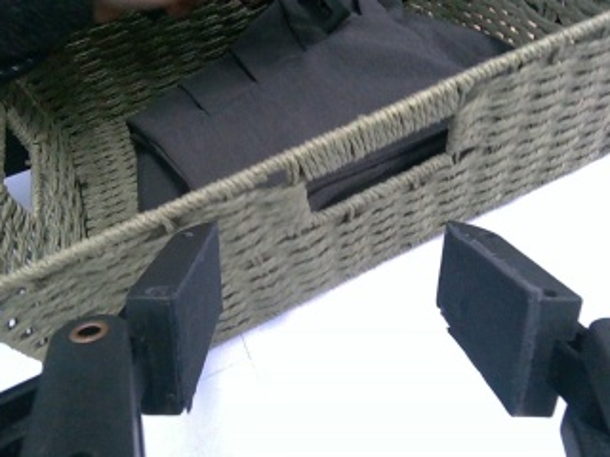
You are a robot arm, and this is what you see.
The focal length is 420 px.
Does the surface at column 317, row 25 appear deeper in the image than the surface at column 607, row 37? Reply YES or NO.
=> YES.
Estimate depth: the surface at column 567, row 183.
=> 29.0 cm.
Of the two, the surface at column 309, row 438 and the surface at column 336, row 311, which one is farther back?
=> The surface at column 336, row 311.
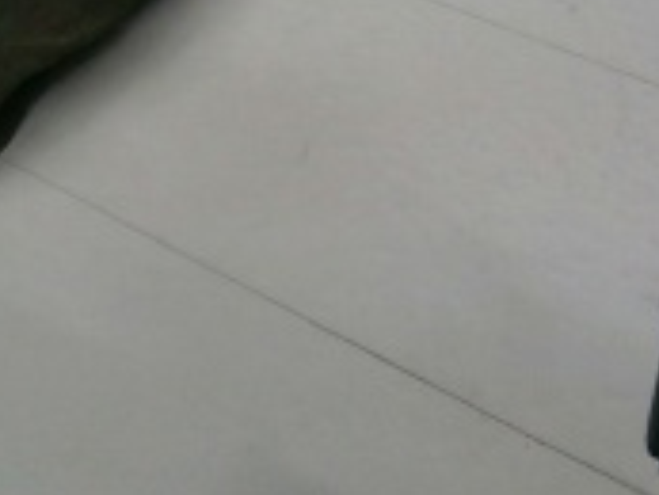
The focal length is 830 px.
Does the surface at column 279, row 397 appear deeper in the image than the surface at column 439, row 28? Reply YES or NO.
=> NO.
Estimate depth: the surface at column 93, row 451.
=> 14.8 cm.
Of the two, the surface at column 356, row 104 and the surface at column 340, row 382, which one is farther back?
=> The surface at column 356, row 104.
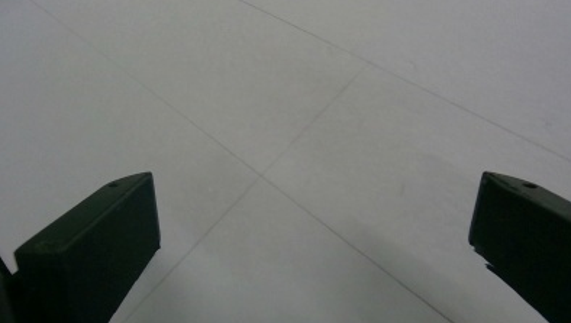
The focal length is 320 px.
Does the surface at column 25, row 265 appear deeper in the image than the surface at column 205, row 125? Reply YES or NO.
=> NO.
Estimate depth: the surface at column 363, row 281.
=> 12.9 cm.
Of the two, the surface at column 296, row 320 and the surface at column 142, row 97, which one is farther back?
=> The surface at column 142, row 97.
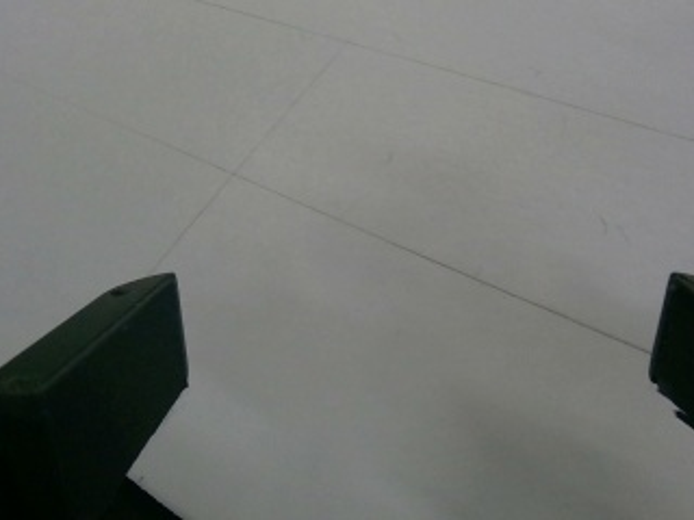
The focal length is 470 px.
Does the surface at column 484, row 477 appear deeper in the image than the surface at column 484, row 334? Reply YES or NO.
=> NO.
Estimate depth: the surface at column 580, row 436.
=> 13.5 cm.
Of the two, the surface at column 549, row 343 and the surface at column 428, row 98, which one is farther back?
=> The surface at column 428, row 98.
